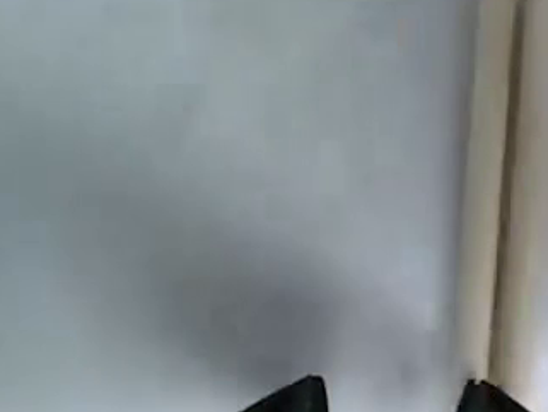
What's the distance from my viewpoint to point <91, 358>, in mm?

The depth is 124 millimetres.

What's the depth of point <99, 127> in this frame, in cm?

Roughly 11.9 centimetres from the viewpoint.

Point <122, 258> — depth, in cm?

Maybe 12.2 centimetres.

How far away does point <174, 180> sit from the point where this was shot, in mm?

That's 120 millimetres.

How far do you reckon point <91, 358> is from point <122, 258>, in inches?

About 0.7 inches.

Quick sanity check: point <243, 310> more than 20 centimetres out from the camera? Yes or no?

no

